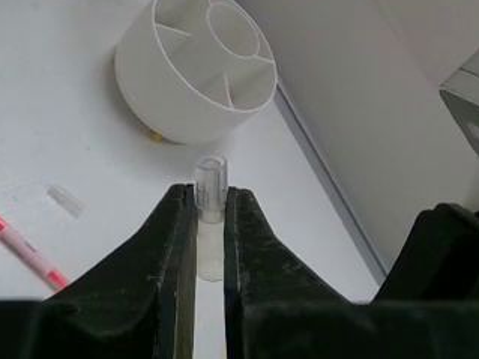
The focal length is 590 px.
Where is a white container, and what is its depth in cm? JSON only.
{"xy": [195, 72], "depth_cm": 55.8}
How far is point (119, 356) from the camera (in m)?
0.045
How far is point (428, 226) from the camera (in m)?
0.213
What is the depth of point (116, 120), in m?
0.567
